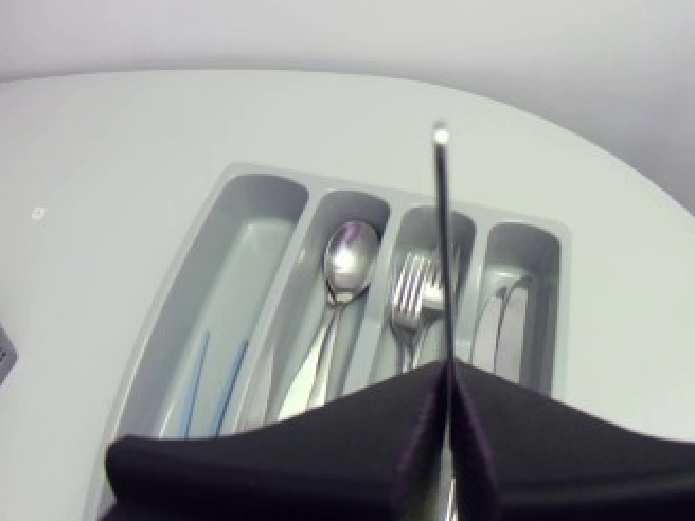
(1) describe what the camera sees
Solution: A grey divided tray of metal cutlery and two thin blue sticks sits on a pale table, with the dark gripper in the foreground.
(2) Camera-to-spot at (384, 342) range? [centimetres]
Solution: 34.9 centimeters
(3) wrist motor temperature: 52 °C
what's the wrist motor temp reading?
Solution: 52 °C
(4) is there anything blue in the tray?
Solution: Yes, two thin blue sticks.
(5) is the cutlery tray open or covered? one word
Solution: Open
